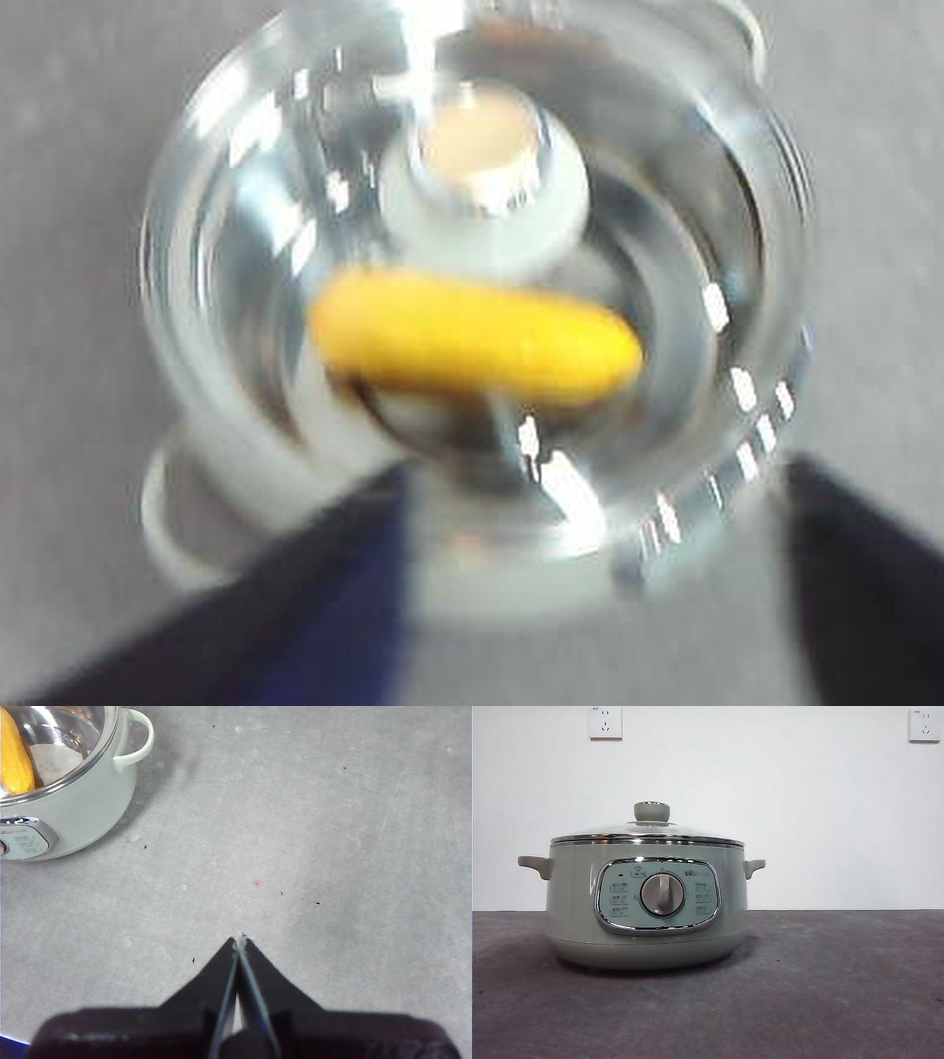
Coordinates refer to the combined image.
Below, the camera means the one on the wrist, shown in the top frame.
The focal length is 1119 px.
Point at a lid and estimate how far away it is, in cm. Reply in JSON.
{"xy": [255, 166], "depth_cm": 43.5}
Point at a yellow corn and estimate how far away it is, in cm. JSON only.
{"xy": [480, 334], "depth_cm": 44.4}
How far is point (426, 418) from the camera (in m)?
0.48
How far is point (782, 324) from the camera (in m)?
0.40
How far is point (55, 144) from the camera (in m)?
0.58
